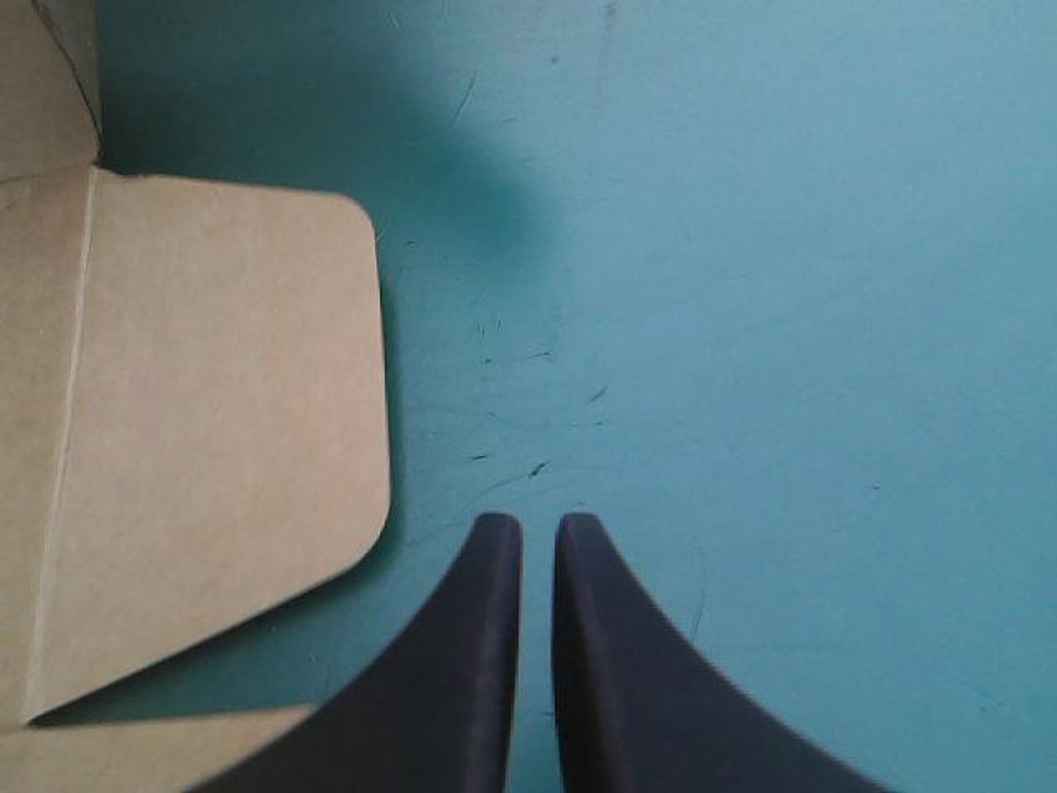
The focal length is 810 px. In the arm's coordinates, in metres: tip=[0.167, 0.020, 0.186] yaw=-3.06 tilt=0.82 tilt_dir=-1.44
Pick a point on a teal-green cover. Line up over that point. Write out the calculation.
Teal-green cover: at (744, 248)
Going straight down, the gripper lands at: (547, 658)
Offset right in the image ≈ 0.066 m
Offset up in the image ≈ 0.134 m
Image right, in the arm's axes = (cos(yaw), sin(yaw)) = (cos(-3.06), sin(-3.06)) = (-0.997, -0.082)
Image up, in the arm's axes = (-sin(yaw), cos(yaw)) = (0.082, -0.997)
Move = offset right * image right + offset up * image up = 0.066 * (-0.997, -0.082) + 0.134 * (0.082, -0.997) = (-0.055, -0.139) m
Target = tip + move = (0.167, 0.020) + (-0.055, -0.139) = (0.112, -0.119) m
Distance to move = sqrt((-0.055)^2 + (-0.139)^2) = 0.149 m
Already lined up (within 0.02 m)? 0.149 >= 0.02, so no
